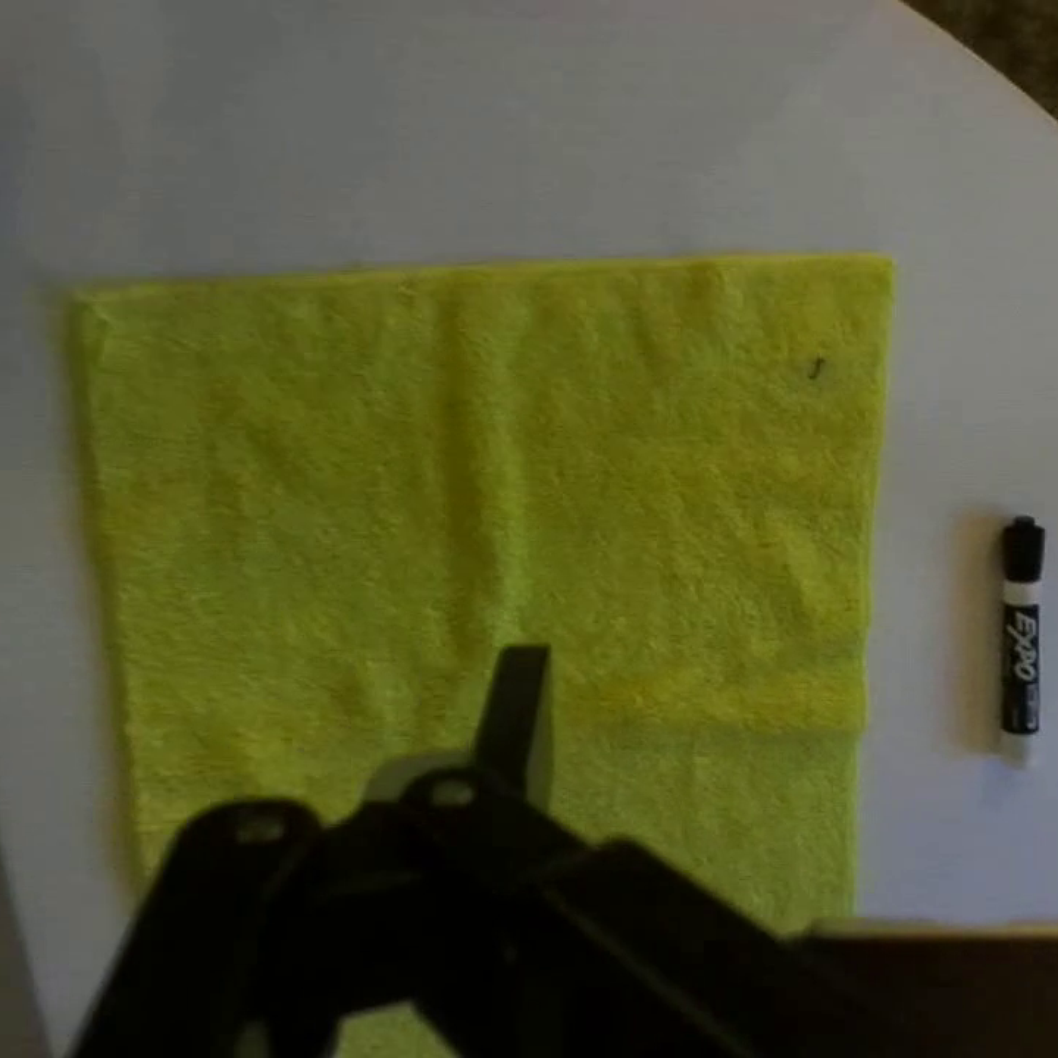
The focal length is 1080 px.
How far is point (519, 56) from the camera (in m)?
0.400
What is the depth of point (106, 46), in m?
0.370
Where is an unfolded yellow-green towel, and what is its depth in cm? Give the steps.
Position in the image: (634, 501)
Edge pixels: (90, 550), (871, 593)
Size in the image = sqrt((871 - 90)^2 + (593 - 550)^2) = 782 px
Real size: about 32.0 cm
Distance from the camera = focal length * real size / size in the image = 1080 * 32.0 / 782 = 44.2 cm
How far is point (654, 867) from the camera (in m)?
0.096
